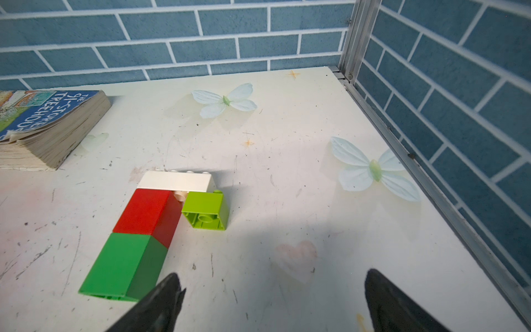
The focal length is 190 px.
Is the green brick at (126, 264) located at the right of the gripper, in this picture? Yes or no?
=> no
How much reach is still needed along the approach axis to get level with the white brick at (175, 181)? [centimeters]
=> 9.1 cm
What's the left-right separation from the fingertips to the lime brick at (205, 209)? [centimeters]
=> 5.4 cm left
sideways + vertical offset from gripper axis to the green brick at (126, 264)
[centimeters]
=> 10.2 cm left, 2.7 cm down
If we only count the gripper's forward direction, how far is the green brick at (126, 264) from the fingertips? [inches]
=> 1.1 in
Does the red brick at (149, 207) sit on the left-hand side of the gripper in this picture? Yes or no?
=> yes
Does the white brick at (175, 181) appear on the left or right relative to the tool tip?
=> left
